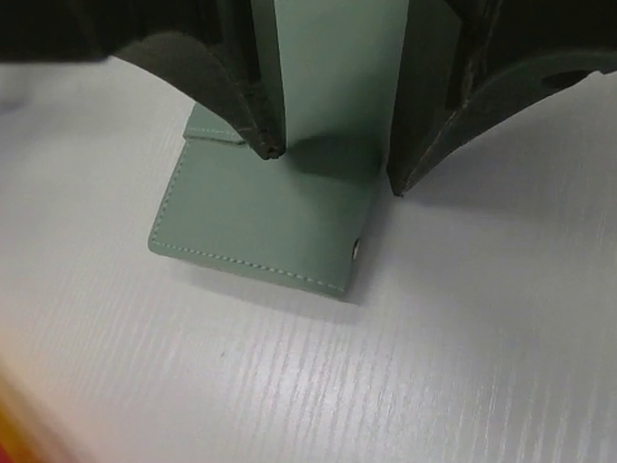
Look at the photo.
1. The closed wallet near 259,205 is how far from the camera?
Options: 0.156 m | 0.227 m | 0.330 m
0.156 m
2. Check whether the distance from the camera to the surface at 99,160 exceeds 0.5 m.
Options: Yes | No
No
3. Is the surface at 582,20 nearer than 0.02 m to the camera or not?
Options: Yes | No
No
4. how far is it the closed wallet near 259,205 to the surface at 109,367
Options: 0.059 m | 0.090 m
0.090 m
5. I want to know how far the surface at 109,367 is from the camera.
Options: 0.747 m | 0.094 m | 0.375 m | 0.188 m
0.188 m
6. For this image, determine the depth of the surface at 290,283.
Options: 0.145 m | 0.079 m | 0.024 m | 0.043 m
0.145 m
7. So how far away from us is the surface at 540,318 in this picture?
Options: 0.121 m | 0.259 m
0.121 m
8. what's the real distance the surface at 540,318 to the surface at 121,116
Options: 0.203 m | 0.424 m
0.203 m
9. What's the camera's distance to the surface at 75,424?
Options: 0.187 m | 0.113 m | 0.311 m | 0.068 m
0.187 m
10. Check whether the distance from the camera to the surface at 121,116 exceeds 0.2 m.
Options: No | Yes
Yes
